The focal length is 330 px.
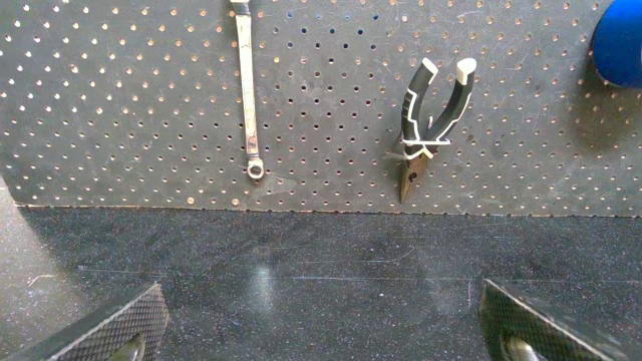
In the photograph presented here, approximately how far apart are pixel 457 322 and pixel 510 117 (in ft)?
0.694

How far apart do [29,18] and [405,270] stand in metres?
0.415

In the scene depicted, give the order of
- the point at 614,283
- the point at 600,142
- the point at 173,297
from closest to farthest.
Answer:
the point at 173,297 < the point at 614,283 < the point at 600,142

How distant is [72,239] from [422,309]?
35.3 centimetres

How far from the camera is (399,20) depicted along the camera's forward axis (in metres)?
0.291

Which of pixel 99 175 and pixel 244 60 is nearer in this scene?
pixel 244 60

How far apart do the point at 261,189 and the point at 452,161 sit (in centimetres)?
21.5

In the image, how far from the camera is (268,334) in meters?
0.249

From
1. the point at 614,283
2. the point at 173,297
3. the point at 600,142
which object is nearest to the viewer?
the point at 173,297

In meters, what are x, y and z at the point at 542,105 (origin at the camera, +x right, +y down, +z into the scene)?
(0.231, -0.077, 0.327)

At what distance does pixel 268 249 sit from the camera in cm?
33.0

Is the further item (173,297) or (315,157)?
(315,157)

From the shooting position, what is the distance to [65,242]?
1.093 feet

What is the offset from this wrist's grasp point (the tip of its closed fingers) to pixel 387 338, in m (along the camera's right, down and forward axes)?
(0.056, 0.085, 0.152)

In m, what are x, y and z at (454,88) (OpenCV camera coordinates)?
(0.122, -0.080, 0.279)

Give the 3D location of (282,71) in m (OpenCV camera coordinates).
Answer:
(-0.030, -0.106, 0.312)

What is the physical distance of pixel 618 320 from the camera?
0.869 ft

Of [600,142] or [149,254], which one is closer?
[149,254]

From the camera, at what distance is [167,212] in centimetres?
38.1

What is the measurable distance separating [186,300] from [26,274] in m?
0.157

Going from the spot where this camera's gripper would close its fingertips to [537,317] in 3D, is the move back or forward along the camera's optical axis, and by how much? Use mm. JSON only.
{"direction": "back", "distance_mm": 26}

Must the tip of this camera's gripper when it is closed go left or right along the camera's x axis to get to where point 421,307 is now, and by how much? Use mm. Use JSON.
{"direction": "right", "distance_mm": 90}

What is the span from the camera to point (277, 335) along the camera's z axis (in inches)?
9.77

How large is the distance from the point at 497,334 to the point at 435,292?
8.66 inches

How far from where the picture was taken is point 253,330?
0.827 feet

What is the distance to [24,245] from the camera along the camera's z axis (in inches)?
12.91

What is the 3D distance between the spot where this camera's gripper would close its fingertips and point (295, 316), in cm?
18.3
